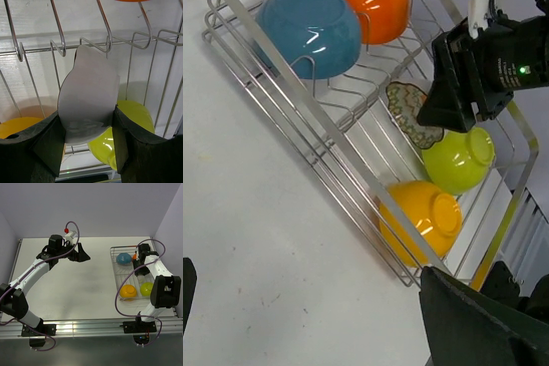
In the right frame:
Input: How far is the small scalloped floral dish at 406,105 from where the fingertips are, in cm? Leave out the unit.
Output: 40.0
